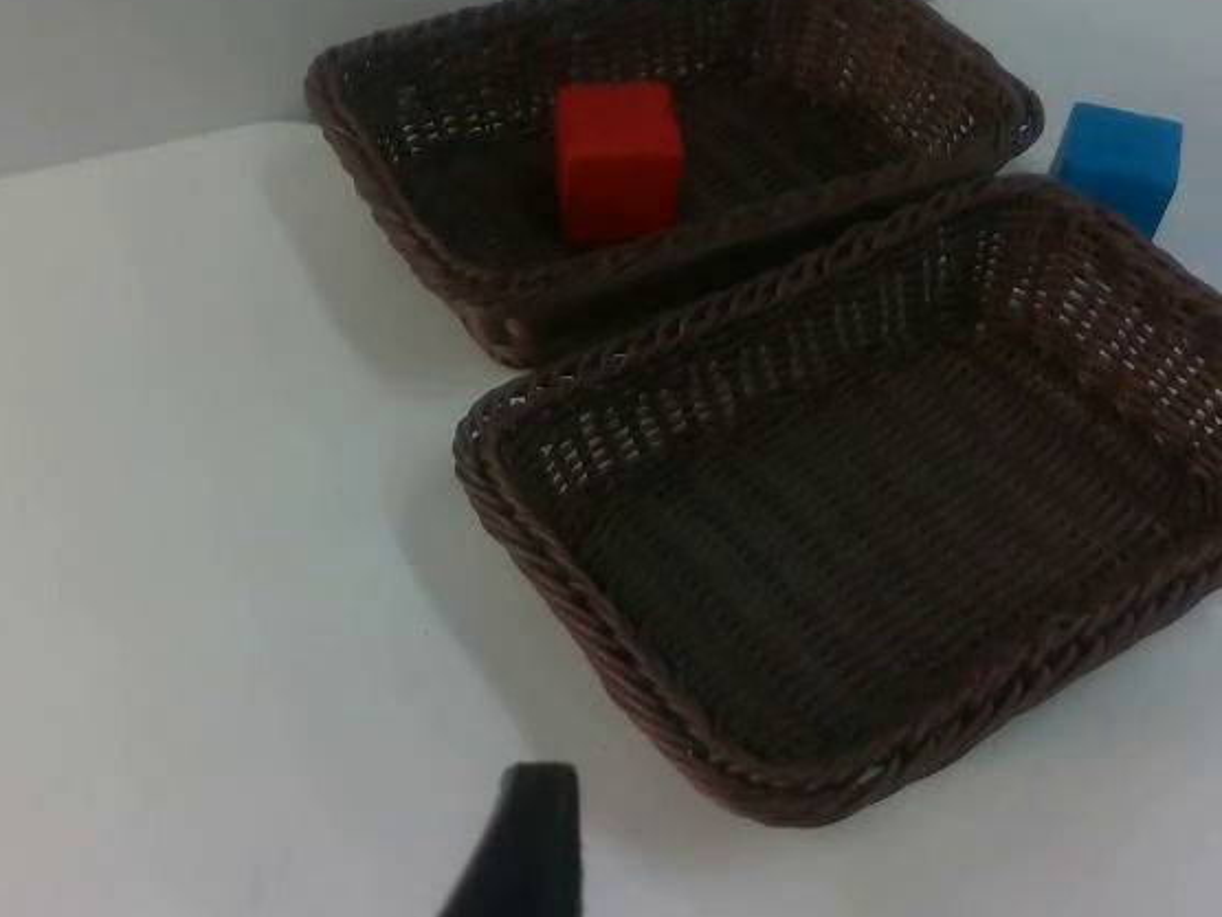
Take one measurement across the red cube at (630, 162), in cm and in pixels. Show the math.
Actual size ≈ 5.4 cm
Endpoints: (558, 166), (685, 160)
Size in the image = sqrt((685 - 558)^2 + (166 - 160)^2) = 127 px
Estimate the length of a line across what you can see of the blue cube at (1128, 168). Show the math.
Actual size ≈ 5.1 cm
Endpoints: (1061, 145), (1177, 185)
Size in the image = sqrt((1177 - 1061)^2 + (185 - 145)^2) = 123 px
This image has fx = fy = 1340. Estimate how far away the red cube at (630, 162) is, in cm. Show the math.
Depth = focal length * actual size / size in the image = 1340 * 5.4 / 127 = 57.0 cm
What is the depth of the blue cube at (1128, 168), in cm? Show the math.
Depth = focal length * actual size / size in the image = 1340 * 5.1 / 123 = 55.6 cm
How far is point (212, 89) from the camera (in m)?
0.67
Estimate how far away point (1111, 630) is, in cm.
42.1
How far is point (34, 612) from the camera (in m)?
0.50
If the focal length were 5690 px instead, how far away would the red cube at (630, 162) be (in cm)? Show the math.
Depth = focal length * actual size / size in the image = 5690 * 5.4 / 127 = 241.9 cm
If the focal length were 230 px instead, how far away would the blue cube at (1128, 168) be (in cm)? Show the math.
Depth = focal length * actual size / size in the image = 230 * 5.1 / 123 = 9.5 cm
